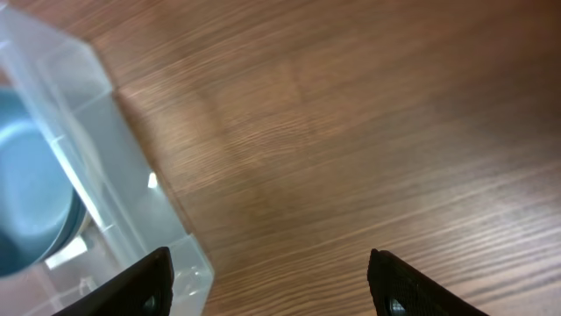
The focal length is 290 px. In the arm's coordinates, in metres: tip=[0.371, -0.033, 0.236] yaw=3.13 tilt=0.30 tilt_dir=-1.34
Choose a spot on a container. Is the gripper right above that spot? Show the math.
Container: at (55, 75)
Spot straight below the gripper: (294, 157)
Gap right in the image ~ -0.215 m
Gap up in the image ~ 0.085 m
Image right, in the arm's axes = (cos(yaw), sin(yaw)) = (cos(3.13), sin(3.13)) = (-1.000, 0.012)
Image up, in the arm's axes = (-sin(yaw), cos(yaw)) = (-0.012, -1.000)
Move = gap right * image right + gap up * image up = -0.215 * (-1.000, 0.012) + 0.085 * (-0.012, -1.000) = (0.214, -0.088) m
Goal = tip + move = (0.371, -0.033) + (0.214, -0.088) = (0.585, -0.121) m
Length of the move = sqrt(0.214**2 + (-0.088)**2) = 0.231 m
Lined up (within 0.02 m)? 0.231 >= 0.02, so no
